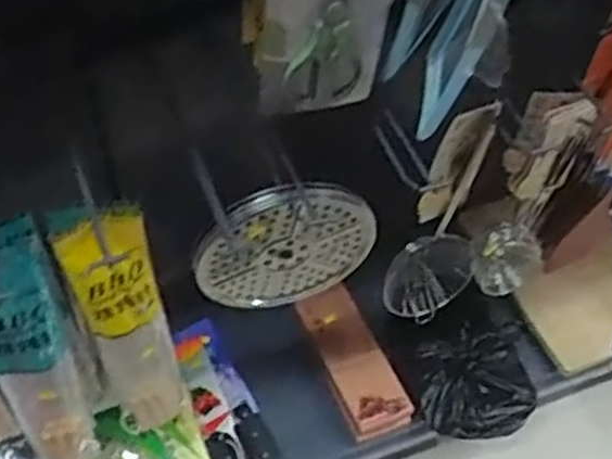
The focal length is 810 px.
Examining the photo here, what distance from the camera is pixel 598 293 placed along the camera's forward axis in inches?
57.98

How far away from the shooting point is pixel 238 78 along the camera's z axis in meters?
1.047

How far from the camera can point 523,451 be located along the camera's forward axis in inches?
71.17

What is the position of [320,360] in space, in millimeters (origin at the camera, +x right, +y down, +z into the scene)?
(25, 234, 1426)

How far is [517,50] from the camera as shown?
117.2 cm

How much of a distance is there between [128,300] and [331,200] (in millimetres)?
253

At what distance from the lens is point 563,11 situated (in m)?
1.111

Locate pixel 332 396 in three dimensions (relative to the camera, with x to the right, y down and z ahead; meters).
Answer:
(0.046, 0.293, 1.396)

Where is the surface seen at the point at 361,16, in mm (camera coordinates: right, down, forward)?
(50, -197, 797)

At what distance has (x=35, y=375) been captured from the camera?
0.917m

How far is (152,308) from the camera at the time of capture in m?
0.959

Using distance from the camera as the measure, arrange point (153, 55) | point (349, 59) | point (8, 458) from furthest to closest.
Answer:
1. point (8, 458)
2. point (153, 55)
3. point (349, 59)

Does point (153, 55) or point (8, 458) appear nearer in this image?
point (153, 55)

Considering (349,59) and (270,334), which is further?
(270,334)

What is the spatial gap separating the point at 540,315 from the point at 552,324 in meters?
0.029

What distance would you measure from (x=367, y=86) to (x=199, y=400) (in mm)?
734

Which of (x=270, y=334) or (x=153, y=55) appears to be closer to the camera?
(x=153, y=55)

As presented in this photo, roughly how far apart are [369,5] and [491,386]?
0.798 metres

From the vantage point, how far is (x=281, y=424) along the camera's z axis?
137.9 cm

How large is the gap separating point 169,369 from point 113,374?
0.080 m

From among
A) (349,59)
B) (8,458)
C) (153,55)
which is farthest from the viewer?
(8,458)

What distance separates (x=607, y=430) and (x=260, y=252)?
1.139 meters

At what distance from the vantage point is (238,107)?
41.57 inches
